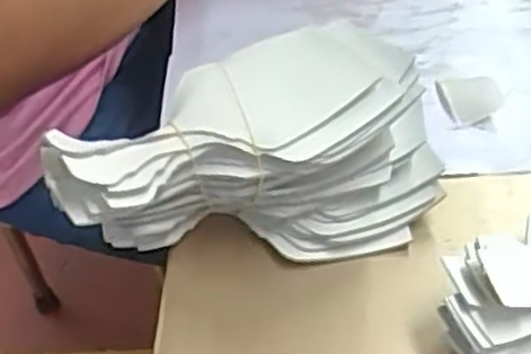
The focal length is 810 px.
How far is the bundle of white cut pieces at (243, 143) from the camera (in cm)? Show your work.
Edge pixels: (47, 188), (422, 86)
Physical size ≈ 23.1 cm
Size in pixels = √((422 - 47)² + (188 - 86)²) = 389 px
Distance from the camera = focal length · physical size / size in pixels = 810 · 23.1 / 389 = 48.1 cm
